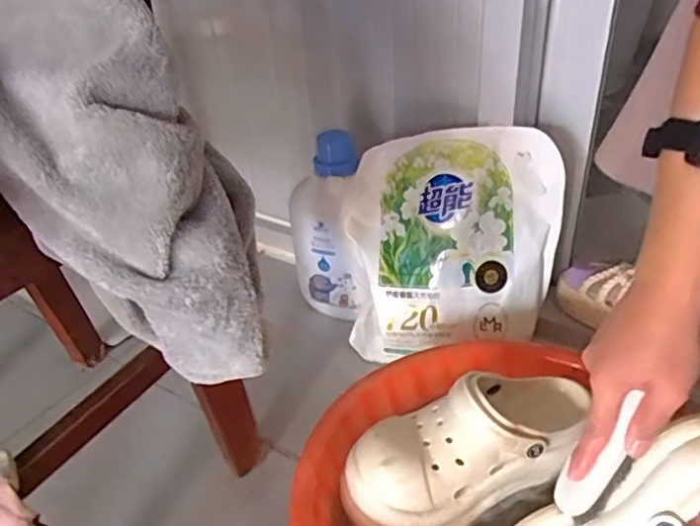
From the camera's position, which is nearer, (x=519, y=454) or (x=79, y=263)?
(x=79, y=263)

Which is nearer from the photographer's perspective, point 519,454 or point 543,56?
point 519,454

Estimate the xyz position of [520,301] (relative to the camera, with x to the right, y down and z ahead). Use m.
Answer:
(0.216, 0.048, 0.774)

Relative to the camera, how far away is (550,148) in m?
0.714

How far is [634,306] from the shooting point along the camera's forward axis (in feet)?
1.439

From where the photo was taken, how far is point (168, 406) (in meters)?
0.778

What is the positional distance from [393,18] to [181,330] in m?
0.570

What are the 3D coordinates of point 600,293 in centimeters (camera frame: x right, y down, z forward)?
(32.3, 3.9, 78.9)

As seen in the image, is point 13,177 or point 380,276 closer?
point 13,177

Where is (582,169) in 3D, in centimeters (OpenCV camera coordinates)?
(30.2, -12.1, 79.4)

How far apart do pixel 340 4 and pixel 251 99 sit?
0.228m

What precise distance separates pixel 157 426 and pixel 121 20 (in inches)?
21.95

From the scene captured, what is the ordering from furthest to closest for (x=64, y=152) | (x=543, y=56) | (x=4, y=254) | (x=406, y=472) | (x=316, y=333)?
(x=316, y=333)
(x=543, y=56)
(x=406, y=472)
(x=4, y=254)
(x=64, y=152)

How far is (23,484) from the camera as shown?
0.448 metres

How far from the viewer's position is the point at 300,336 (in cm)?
90.4

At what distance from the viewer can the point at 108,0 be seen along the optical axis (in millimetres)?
323

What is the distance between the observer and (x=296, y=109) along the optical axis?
3.339ft

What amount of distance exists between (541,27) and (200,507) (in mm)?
678

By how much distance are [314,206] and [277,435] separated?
0.977ft

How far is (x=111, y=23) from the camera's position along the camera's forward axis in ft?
1.077

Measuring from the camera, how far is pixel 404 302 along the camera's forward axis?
77.6cm

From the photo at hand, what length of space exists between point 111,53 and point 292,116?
27.80 inches

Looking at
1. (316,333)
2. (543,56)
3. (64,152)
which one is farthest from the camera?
(316,333)
